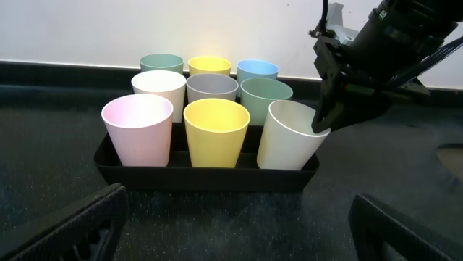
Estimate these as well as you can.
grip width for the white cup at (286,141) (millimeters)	64
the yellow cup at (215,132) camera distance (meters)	0.24
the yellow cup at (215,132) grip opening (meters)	0.07
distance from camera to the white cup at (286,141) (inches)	10
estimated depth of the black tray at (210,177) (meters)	0.27
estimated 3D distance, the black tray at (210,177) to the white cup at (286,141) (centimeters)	9
